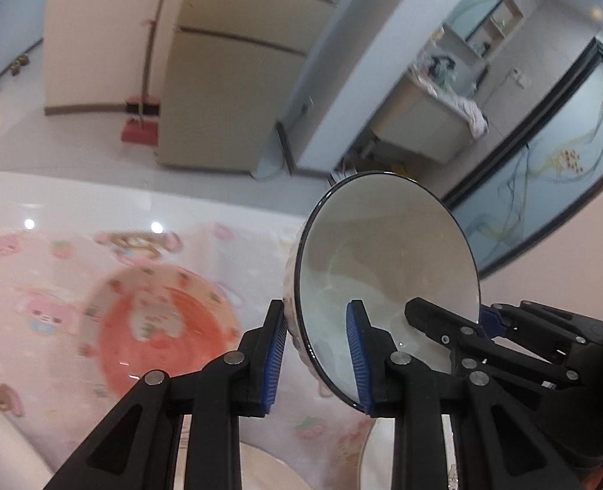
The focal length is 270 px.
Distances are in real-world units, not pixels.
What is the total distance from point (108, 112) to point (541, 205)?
2834mm

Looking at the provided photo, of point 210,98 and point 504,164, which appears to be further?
point 504,164

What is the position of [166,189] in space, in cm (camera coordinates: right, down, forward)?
(-63.7, -25.6, 112.2)

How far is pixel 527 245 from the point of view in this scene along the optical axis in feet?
4.322

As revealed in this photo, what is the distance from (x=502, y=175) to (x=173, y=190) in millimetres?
2105

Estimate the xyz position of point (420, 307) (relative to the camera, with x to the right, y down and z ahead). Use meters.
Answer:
(0.069, 0.037, 0.142)

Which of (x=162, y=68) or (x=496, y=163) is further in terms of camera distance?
(x=496, y=163)

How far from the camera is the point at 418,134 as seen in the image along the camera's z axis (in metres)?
1.397

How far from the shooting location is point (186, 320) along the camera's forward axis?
212 millimetres

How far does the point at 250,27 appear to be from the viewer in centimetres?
68.1

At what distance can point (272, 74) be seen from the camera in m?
0.875

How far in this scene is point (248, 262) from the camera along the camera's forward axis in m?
0.293

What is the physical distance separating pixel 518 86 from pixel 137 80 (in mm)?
2475

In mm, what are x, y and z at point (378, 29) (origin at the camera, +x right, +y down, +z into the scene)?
(317, -923, 829)

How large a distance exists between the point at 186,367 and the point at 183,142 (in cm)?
113.1

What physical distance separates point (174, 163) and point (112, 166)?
1.112 feet

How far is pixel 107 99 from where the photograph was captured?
107.7 cm

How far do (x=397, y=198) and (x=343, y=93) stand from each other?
117.9 centimetres

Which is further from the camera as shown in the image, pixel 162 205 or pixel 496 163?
pixel 496 163

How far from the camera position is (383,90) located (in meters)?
1.100

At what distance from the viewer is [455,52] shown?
49.03 inches

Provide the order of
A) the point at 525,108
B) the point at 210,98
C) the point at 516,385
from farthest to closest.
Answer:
1. the point at 525,108
2. the point at 210,98
3. the point at 516,385

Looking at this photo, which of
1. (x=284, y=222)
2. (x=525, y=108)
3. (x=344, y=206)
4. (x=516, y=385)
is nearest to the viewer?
(x=516, y=385)
